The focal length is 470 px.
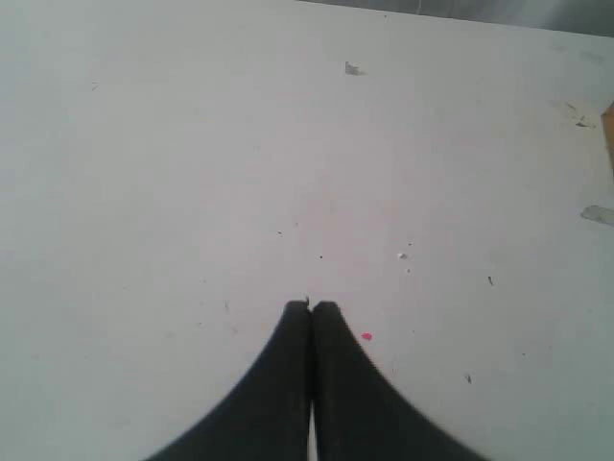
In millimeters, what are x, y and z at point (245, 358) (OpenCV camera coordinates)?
(-32, 78, 248)

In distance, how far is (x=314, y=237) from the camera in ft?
1.04

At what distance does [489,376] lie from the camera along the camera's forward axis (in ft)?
0.82

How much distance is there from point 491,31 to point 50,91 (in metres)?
0.52

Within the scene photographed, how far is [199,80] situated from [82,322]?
0.28 metres

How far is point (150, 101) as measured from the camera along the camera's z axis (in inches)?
17.18

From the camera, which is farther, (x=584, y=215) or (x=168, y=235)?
(x=584, y=215)

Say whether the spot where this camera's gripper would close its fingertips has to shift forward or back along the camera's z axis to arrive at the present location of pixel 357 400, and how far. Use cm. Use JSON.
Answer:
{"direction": "back", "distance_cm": 4.5}

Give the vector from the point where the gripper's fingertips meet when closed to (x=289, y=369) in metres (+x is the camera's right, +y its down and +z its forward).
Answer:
(-0.005, -0.004, -0.036)

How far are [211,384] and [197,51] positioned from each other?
388mm

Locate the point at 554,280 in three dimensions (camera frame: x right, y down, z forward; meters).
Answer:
(0.160, 0.046, 0.306)

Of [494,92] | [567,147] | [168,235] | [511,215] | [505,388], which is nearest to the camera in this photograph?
[505,388]

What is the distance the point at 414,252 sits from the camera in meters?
0.32

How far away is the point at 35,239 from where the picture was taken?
0.983 feet

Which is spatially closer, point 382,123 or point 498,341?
point 498,341

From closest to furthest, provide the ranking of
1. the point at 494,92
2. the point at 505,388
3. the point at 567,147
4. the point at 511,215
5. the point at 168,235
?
1. the point at 505,388
2. the point at 168,235
3. the point at 511,215
4. the point at 567,147
5. the point at 494,92

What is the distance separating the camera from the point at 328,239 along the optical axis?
1.045 ft

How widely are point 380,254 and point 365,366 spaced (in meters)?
0.23

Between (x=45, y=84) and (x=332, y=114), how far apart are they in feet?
0.89

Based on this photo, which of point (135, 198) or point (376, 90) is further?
point (376, 90)

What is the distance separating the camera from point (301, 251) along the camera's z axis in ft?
1.01

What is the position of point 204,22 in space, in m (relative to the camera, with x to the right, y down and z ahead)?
(-0.121, -0.225, 0.574)

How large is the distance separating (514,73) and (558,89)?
0.05 meters

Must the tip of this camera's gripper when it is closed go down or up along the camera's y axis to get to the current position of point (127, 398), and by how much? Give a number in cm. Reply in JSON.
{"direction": "down", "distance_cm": 5.8}

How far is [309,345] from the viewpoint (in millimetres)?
93

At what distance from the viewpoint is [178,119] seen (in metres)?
0.42

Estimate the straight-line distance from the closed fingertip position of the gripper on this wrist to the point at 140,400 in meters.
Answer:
0.15
